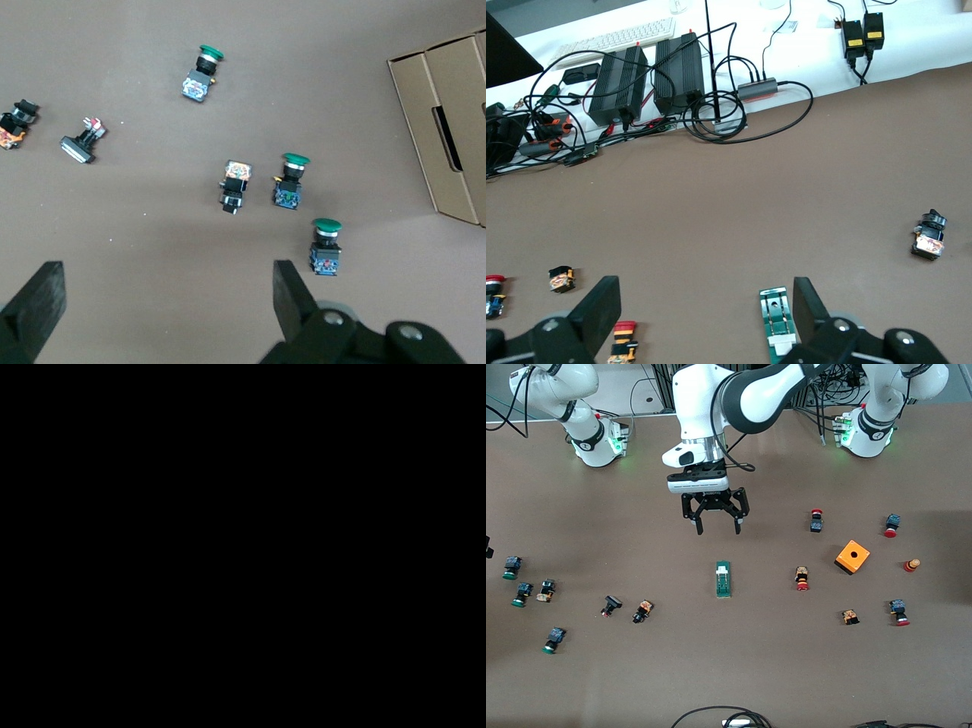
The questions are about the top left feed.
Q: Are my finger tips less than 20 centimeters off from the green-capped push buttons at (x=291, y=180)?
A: nope
